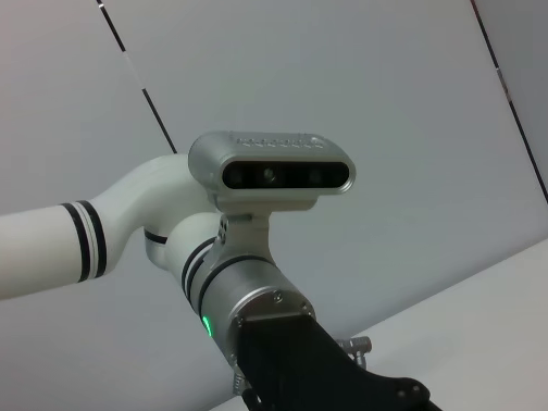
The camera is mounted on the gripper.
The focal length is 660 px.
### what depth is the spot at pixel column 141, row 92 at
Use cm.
70.2 centimetres.

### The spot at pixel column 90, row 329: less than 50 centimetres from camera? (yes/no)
No.

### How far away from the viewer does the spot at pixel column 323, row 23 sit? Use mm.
742 millimetres.

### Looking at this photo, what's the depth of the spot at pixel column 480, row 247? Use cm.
83.6 centimetres.

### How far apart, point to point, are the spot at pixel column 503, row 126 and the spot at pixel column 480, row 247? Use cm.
15.5 centimetres.

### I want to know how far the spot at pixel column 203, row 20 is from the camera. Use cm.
71.1 centimetres.

